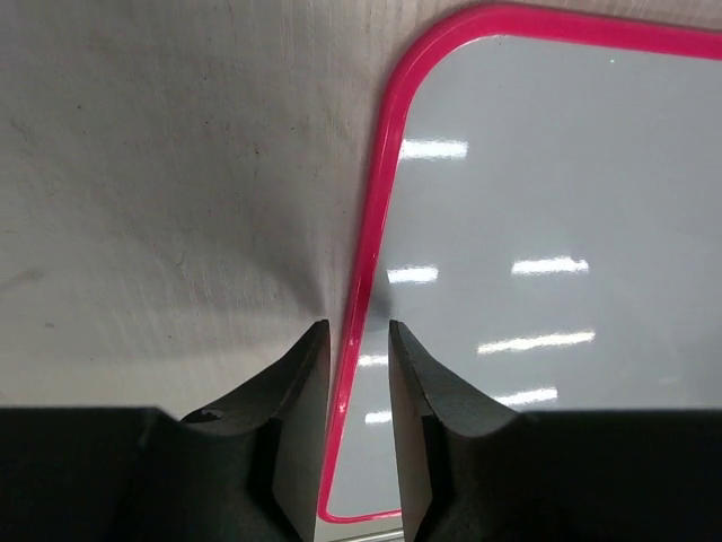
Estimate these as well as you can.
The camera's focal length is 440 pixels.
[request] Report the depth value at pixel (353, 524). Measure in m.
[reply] 0.288
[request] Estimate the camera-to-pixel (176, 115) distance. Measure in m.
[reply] 0.103
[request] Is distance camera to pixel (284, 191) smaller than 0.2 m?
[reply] yes
